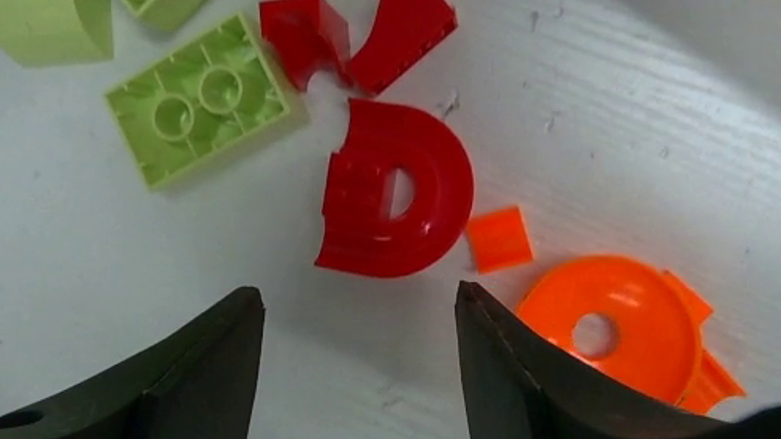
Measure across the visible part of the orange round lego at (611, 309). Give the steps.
Real span ~ 4.3 cm
Edges: (546, 273), (700, 358)
Apparent span = sqrt((700 - 546)**2 + (358 - 273)**2) = 176 px
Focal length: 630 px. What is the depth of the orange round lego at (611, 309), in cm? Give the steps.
Distance from the camera = focal length * real span / apparent span = 630 * 4.3 / 176 = 15.4 cm
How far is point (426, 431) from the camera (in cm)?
18.8
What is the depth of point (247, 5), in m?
0.189
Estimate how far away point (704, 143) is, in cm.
16.9
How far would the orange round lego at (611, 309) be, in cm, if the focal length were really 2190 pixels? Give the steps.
Distance from the camera = focal length * real span / apparent span = 2190 * 4.3 / 176 = 53.5 cm
